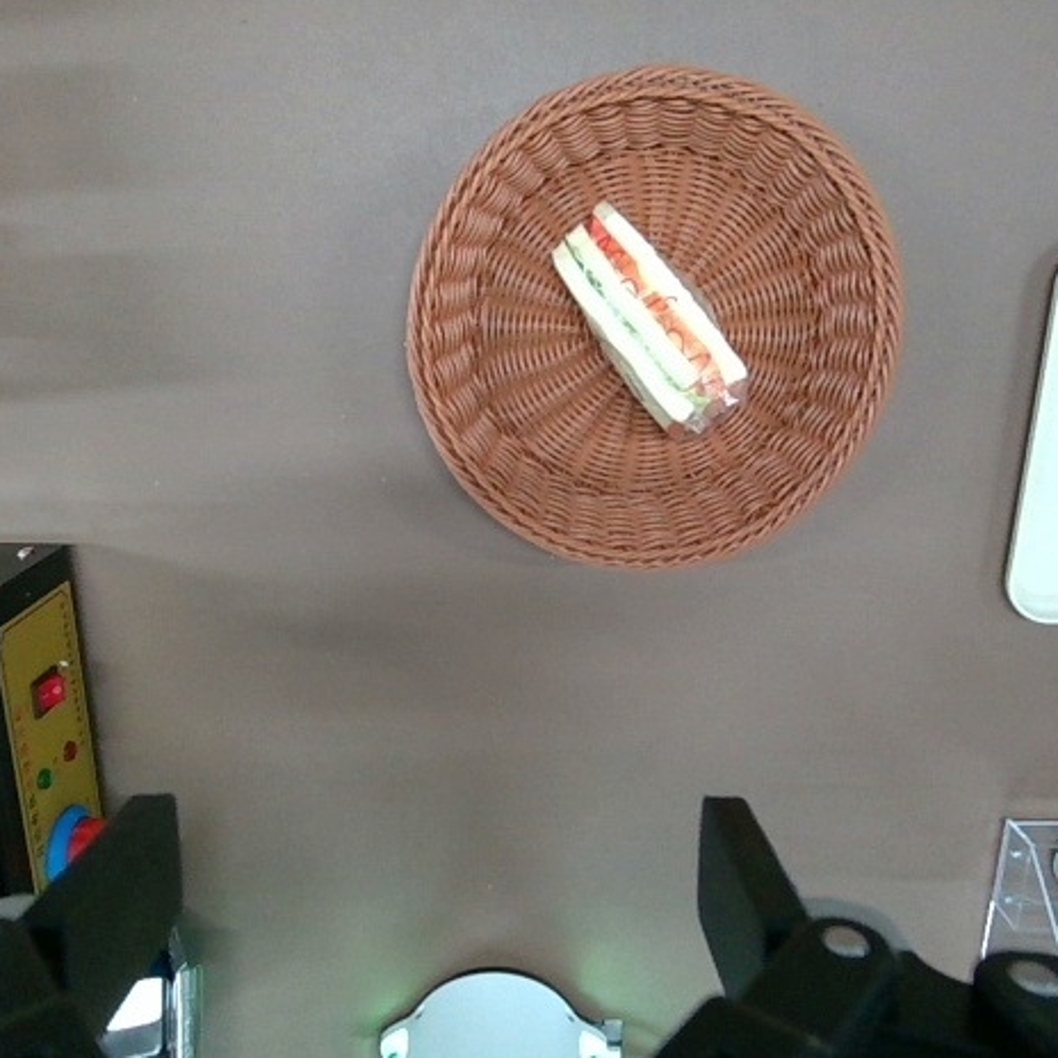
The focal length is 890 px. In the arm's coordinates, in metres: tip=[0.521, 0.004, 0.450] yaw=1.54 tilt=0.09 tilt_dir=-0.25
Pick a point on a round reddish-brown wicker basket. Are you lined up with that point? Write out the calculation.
Round reddish-brown wicker basket: pixel (509, 425)
Spot straight below the gripper: (502, 444)
Offset right in the picture ~ 0.006 m
Offset up in the picture ~ 0.011 m
Picture right, in the arm's axes = (cos(yaw), sin(yaw)) = (cos(1.54), sin(1.54)) = (0.031, 1.000)
Picture up, in the arm's axes = (-sin(yaw), cos(yaw)) = (-1.000, 0.031)
Move = offset right * picture right + offset up * picture up = 0.006 * (0.031, 1.000) + 0.011 * (-1.000, 0.031) = (-0.011, 0.006) m
Target = tip + move = (0.521, 0.004) + (-0.011, 0.006) = (0.510, 0.010) m
Length of the move = sqrt((-0.011)**2 + 0.006**2) = 0.013 m
Lined up (within 0.02 m)? 0.013 < 0.02, so yes
